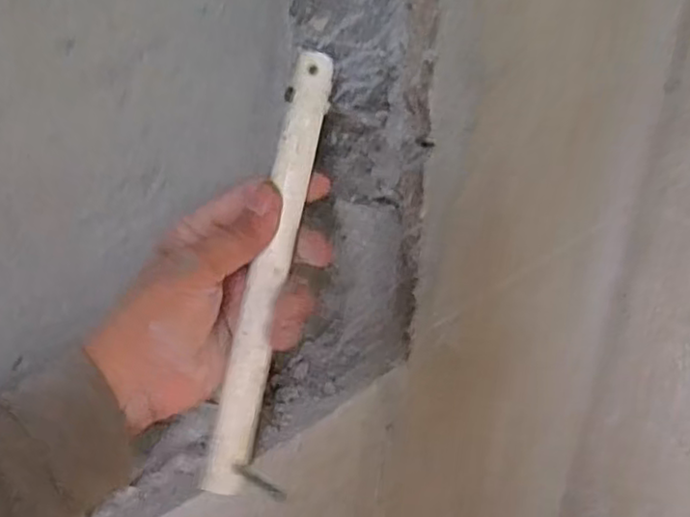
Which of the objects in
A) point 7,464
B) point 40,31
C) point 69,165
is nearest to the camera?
point 7,464

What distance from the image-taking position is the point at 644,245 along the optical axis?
0.68 meters

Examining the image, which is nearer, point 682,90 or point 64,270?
point 64,270

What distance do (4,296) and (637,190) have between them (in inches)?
21.34

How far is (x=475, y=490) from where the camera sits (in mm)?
645

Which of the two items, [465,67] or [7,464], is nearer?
[7,464]

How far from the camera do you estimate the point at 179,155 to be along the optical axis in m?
0.39

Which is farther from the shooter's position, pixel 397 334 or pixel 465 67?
pixel 397 334

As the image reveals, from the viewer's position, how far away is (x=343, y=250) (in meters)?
0.50

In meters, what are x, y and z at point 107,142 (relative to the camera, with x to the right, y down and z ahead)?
(-0.121, -0.060, 0.357)

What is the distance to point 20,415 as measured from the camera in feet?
0.96

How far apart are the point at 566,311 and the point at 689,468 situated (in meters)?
0.24

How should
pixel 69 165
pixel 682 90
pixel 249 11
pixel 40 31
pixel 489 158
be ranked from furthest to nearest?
1. pixel 682 90
2. pixel 489 158
3. pixel 249 11
4. pixel 69 165
5. pixel 40 31

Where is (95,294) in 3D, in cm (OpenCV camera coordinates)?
(-13.7, 2.0, 38.3)

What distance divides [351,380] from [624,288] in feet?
1.25

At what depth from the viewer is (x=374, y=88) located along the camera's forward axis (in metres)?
0.43

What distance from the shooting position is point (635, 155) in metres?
0.62

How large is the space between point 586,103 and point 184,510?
393mm

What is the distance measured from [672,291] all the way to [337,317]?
0.37m

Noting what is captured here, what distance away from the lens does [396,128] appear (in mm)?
431

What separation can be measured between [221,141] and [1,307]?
5.90 inches

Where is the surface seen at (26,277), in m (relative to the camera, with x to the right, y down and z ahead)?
(-0.162, 0.010, 0.354)

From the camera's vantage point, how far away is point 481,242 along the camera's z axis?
0.49m
